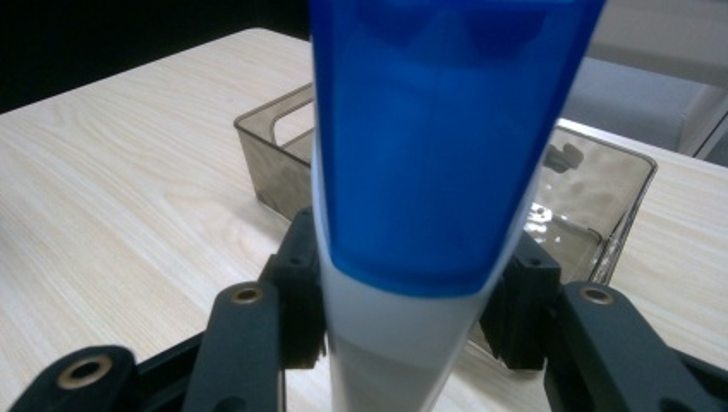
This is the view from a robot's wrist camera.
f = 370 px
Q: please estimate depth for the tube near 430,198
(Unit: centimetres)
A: Roughly 5.3 cm
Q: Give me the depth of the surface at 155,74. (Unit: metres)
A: Roughly 0.524 m
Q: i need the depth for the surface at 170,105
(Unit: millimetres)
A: Roughly 460 mm
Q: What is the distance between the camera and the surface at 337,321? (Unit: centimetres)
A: Roughly 7.3 cm
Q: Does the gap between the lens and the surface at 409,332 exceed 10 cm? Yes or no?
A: No
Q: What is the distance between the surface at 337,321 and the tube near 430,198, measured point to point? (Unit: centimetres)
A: Roughly 3.5 cm
